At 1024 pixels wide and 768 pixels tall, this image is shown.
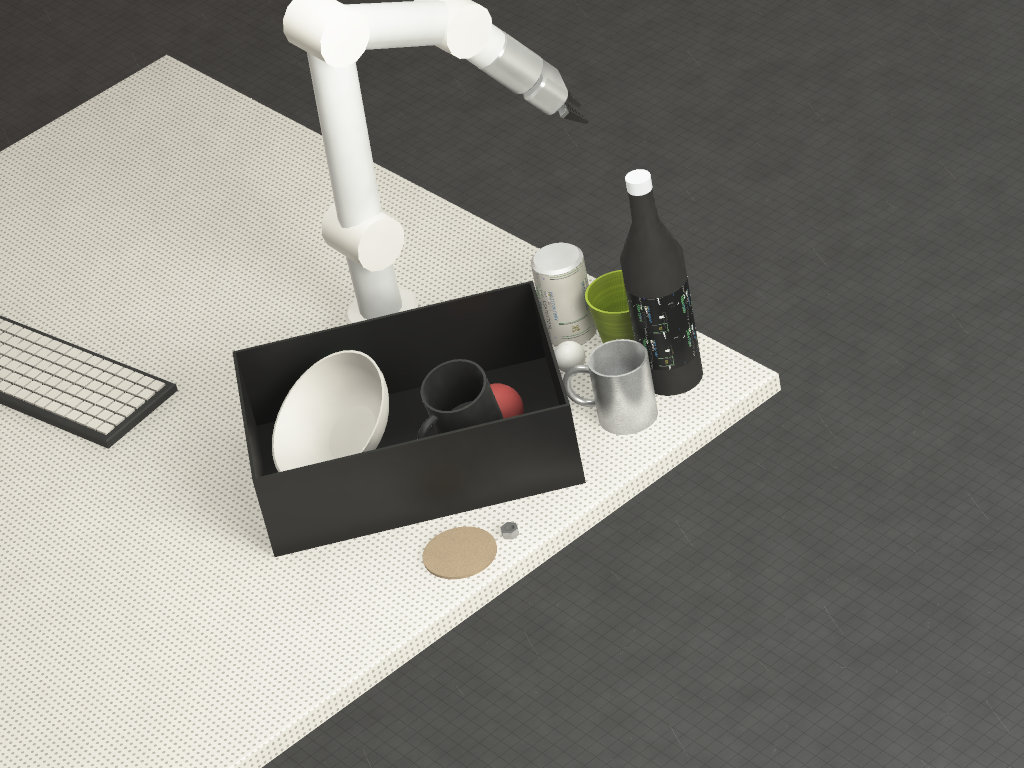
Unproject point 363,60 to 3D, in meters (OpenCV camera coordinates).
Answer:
(-0.292, -0.636, 6.034)

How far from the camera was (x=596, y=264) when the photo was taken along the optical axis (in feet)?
17.609

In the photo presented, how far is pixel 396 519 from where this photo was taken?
3.639 m

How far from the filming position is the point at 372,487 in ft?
11.827

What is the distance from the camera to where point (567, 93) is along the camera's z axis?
156.24 inches

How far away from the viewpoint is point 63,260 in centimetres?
421.5

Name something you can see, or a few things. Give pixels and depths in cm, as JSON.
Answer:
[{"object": "nut", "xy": [509, 530], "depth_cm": 360.8}, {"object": "can", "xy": [563, 293], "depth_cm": 380.9}]

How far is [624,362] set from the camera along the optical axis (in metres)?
3.732

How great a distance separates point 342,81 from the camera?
3.713 meters

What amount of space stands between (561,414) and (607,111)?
7.310 feet

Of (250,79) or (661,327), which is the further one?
(250,79)

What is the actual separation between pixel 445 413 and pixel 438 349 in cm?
23.0

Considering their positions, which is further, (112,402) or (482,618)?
(482,618)

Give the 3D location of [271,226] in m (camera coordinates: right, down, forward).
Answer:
(-0.328, -0.215, 4.194)

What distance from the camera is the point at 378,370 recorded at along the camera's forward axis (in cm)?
367.4

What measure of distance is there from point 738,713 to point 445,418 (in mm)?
1019

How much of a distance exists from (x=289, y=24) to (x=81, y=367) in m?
0.579
